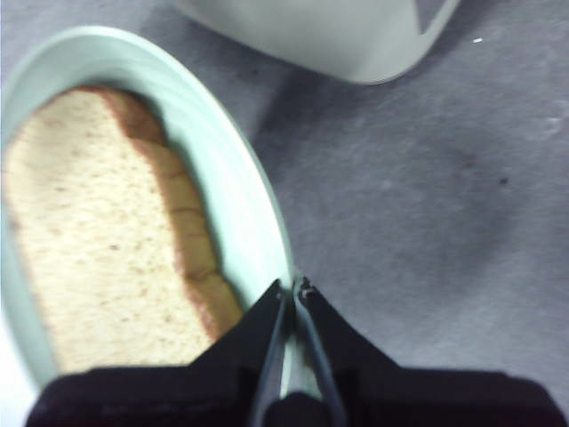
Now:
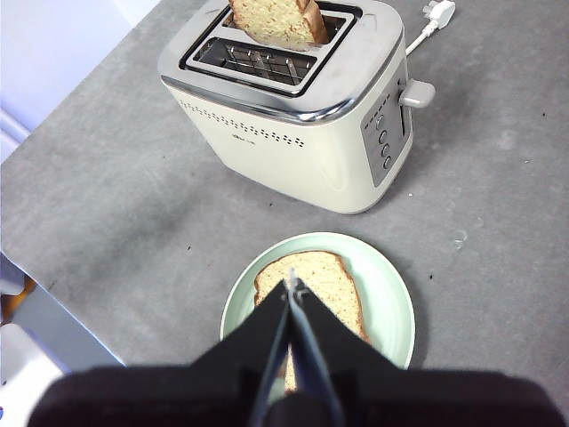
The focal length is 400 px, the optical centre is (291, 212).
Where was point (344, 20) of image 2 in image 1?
out of view
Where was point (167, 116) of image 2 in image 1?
out of view
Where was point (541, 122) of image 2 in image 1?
out of view
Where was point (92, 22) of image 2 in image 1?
out of view
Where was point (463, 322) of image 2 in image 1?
[551, 253]
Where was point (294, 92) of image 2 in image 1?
out of view
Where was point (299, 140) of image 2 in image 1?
out of view
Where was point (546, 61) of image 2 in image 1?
out of view
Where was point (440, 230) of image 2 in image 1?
[525, 102]
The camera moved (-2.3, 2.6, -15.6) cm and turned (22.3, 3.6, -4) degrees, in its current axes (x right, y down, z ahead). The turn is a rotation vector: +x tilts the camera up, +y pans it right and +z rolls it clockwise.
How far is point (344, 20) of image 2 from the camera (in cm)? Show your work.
In image 1: out of view, so can't triangulate
Estimated depth ≈ 37.8 cm
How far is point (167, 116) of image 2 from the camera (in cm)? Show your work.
In image 1: out of view, so can't triangulate
Estimated depth ≈ 67.8 cm
